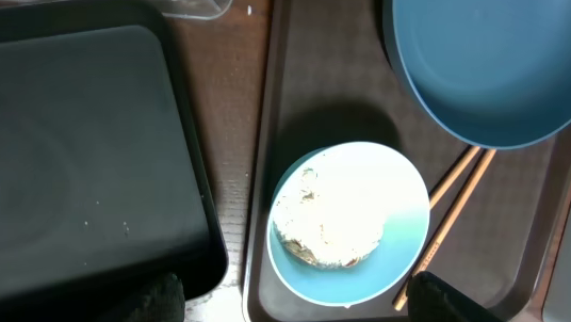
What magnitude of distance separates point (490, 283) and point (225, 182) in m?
0.286

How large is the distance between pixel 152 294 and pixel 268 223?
14.7 cm

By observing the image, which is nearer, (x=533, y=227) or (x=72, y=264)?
(x=72, y=264)

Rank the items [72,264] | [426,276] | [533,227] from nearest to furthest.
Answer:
1. [426,276]
2. [72,264]
3. [533,227]

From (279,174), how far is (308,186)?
0.077 ft

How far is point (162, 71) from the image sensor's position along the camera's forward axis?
0.229m

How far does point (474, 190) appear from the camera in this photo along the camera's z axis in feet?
1.017

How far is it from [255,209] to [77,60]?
15.2cm

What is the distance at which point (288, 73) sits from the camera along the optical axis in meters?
0.248

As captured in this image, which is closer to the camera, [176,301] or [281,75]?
[176,301]

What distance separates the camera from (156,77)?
0.229 m

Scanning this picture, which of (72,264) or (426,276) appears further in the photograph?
(72,264)

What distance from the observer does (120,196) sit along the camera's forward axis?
0.240 m

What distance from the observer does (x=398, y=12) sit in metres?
0.255

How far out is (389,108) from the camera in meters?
0.273

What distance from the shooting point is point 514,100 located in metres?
0.282

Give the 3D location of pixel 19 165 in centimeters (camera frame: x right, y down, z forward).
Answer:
(-16.8, 0.3, 22.1)

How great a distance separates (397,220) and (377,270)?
0.137ft

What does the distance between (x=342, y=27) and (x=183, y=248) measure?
0.200m

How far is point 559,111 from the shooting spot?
262mm

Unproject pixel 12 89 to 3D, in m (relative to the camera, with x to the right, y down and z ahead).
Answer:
(-0.165, -0.043, 0.212)

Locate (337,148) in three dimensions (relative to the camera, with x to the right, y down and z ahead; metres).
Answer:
(0.035, -0.008, 0.234)

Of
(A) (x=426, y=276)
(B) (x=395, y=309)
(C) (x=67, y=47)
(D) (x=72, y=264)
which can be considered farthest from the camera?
(B) (x=395, y=309)
